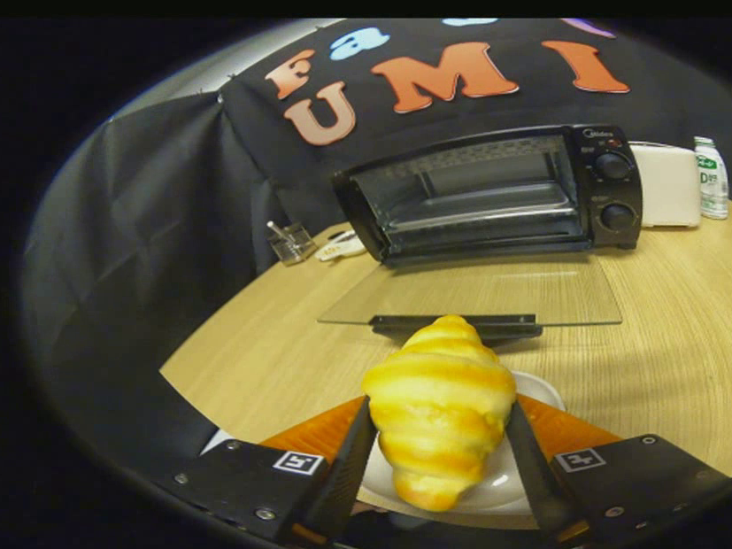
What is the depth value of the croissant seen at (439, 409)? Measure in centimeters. 9.7
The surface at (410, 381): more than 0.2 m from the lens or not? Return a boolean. False
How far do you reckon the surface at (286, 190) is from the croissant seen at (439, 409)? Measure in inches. 44.0
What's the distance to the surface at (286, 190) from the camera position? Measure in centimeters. 105.1
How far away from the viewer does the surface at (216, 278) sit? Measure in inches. 36.7
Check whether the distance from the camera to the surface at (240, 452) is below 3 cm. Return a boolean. False
